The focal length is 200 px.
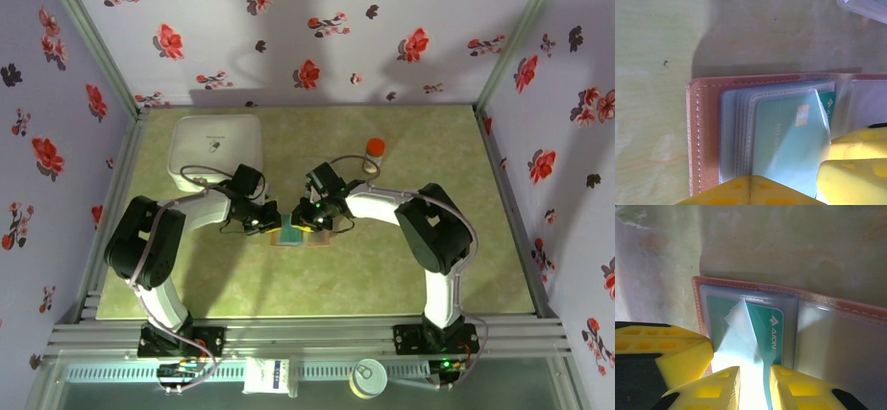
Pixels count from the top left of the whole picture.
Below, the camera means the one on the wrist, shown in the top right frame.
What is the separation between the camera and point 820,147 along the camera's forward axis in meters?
0.11

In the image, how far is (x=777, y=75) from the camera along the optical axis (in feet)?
0.32

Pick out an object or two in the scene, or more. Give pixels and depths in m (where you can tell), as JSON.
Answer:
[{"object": "pale teal credit card", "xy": [789, 142], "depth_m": 0.098}, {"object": "clear plastic tray", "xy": [877, 3]}, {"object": "green card", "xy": [829, 102], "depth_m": 0.111}]

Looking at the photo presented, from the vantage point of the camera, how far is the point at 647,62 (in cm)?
6.8

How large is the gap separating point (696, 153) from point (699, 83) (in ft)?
0.10

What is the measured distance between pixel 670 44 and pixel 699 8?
1.7 cm

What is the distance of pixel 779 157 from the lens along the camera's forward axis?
0.320ft

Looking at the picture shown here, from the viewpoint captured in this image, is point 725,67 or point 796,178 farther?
point 796,178

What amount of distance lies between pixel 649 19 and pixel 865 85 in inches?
4.91

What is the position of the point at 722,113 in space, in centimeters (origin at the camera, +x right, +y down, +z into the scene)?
(-1.1, 0.4, 8.1)

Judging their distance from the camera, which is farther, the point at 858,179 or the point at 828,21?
the point at 828,21

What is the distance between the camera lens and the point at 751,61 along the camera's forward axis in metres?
0.09

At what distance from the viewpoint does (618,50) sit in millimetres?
63

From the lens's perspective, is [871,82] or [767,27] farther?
[871,82]

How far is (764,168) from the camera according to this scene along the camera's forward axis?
9.4cm

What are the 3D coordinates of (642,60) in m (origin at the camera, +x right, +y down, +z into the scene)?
(-0.036, -0.014, 0.067)

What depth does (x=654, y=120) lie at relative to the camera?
7.4 cm

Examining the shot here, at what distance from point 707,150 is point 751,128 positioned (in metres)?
0.02
